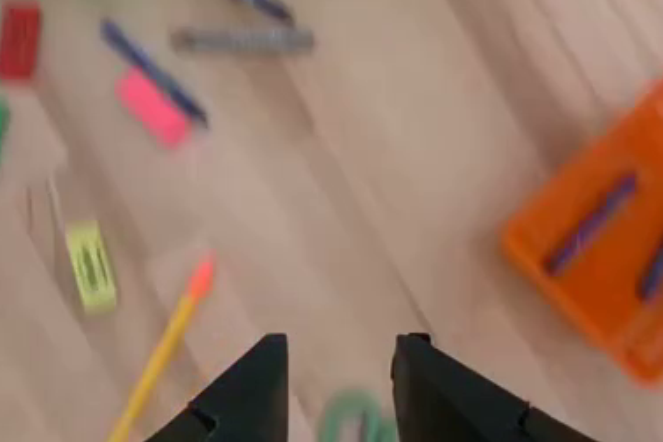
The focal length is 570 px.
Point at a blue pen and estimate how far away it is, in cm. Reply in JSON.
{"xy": [123, 44], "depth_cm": 35.0}
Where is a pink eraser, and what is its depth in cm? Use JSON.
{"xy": [143, 97], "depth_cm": 34.8}
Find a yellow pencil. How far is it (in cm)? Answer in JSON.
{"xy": [204, 272], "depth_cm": 34.5}
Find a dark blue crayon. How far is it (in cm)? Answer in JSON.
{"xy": [658, 270], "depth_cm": 34.1}
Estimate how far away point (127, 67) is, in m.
0.352
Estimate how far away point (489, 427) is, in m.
0.070
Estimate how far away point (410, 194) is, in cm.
35.0
